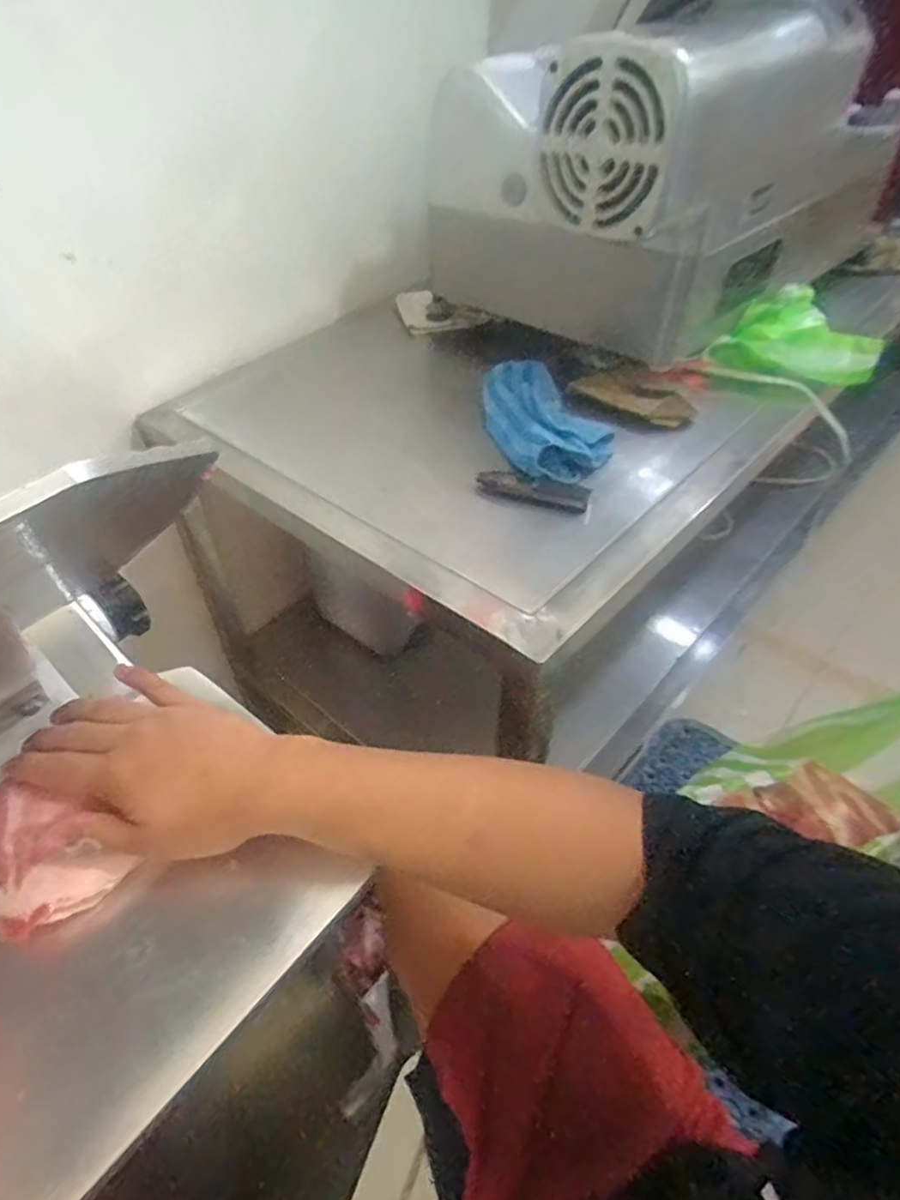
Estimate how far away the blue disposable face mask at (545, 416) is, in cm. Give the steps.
Opposite edges: (485, 374), (591, 475)
True size ≈ 17.1 cm
Size in pixels = √((591 − 485)² + (475 − 374)²) = 146 px
Focal length ≈ 660 px
Distance = focal length × true size ÷ size in pixels = 660 × 17.1 ÷ 146 = 77.3 cm
